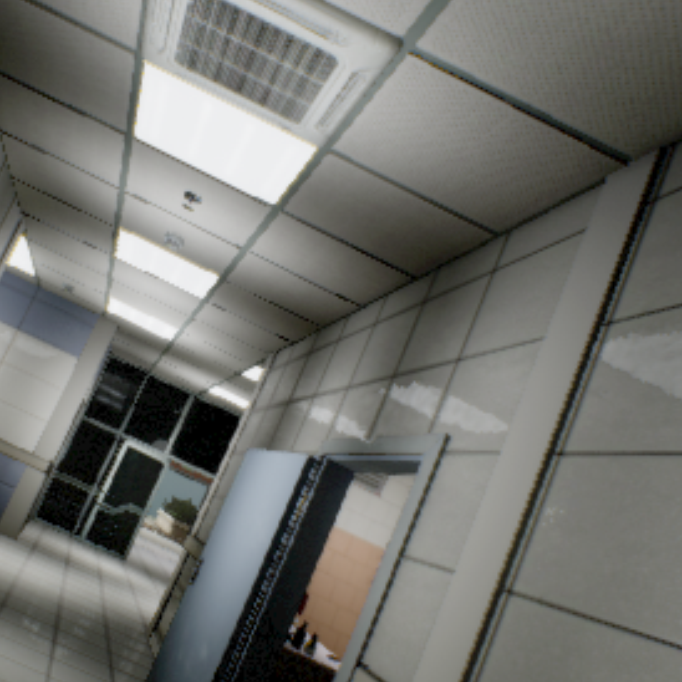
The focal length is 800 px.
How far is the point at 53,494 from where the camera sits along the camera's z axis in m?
13.4

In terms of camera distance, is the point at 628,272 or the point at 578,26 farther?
the point at 628,272

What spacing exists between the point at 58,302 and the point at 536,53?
9.12 metres

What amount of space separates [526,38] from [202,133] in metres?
2.02

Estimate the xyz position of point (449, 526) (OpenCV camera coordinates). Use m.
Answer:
(0.40, 0.74, 3.28)

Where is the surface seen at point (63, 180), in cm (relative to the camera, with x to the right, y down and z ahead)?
(-218, -125, 594)

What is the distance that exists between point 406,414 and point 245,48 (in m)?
2.00

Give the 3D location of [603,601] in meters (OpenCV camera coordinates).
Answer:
(0.68, 0.70, 2.30)

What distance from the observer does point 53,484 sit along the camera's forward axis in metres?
13.5

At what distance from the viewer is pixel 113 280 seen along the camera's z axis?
27.9 feet

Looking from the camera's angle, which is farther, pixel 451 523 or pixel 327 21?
pixel 451 523

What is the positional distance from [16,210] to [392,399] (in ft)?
14.7

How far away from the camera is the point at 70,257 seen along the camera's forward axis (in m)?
8.26

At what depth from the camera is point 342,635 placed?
28.0 ft

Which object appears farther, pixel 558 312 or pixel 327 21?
pixel 558 312

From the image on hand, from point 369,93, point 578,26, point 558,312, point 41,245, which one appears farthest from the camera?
point 41,245

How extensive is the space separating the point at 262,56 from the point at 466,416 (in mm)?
1762

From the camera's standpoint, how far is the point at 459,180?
12.6ft

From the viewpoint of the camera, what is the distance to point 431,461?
12.0ft

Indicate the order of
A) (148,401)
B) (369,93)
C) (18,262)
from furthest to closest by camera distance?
(148,401), (18,262), (369,93)

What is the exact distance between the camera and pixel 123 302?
9.39m

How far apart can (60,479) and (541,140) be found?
12134 mm

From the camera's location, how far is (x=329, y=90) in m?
3.40
